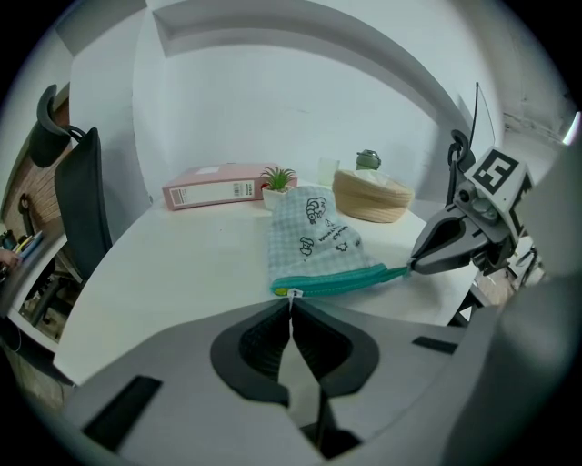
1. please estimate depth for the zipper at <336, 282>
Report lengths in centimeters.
Somewhere near 12.8 centimeters.
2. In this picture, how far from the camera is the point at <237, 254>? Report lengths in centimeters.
It's roughly 17.9 centimeters from the lens.
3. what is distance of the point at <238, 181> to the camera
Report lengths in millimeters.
About 291 millimeters from the camera.
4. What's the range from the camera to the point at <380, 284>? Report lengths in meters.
Around 0.146 meters.
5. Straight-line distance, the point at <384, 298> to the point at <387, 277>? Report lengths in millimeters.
About 25 millimeters.
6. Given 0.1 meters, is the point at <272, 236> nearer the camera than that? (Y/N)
N.
